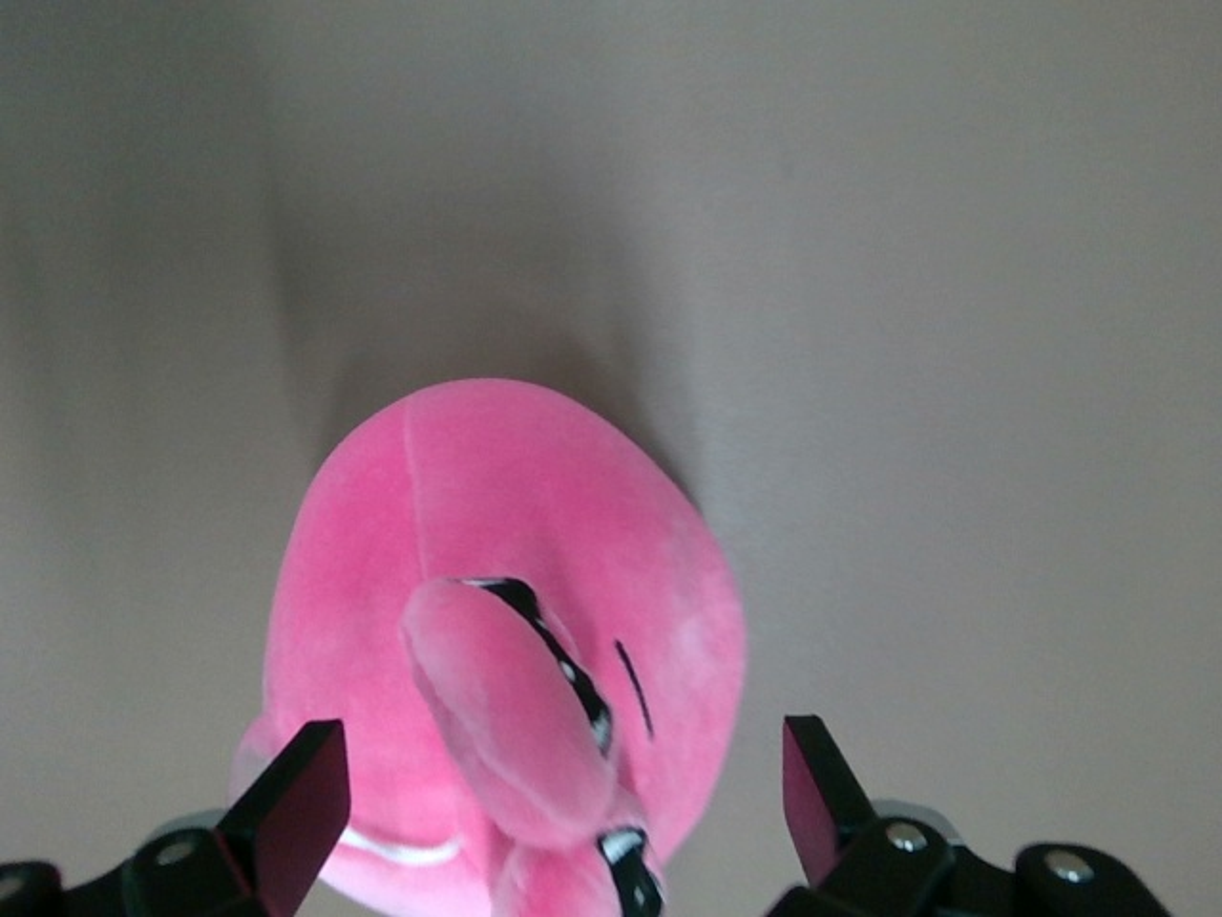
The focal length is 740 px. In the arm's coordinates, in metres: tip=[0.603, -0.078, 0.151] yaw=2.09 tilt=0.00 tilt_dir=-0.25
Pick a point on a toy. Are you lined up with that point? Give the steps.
Toy: pixel (506, 602)
Where the gripper would land: (566, 730)
Error right in the image ≈ -0.013 m
Error up in the image ≈ 0.027 m
Image right, in the arm's axes = (cos(yaw), sin(yaw)) = (cos(2.09), sin(2.09)) = (-0.496, 0.868)
Image up, in the arm's axes = (-sin(yaw), cos(yaw)) = (-0.868, -0.496)
Move = error right × image right + error up × image up = -0.013 × (-0.496, 0.868) + 0.027 × (-0.868, -0.496) = (-0.017, -0.025) m
Goal = tip + move = (0.603, -0.078) + (-0.017, -0.025) = (0.586, -0.103) m
Distance to move = √((-0.017)² + (-0.025)²) = 0.030 m
Lined up (within 0.02 m)? 0.030 ≥ 0.02, so no
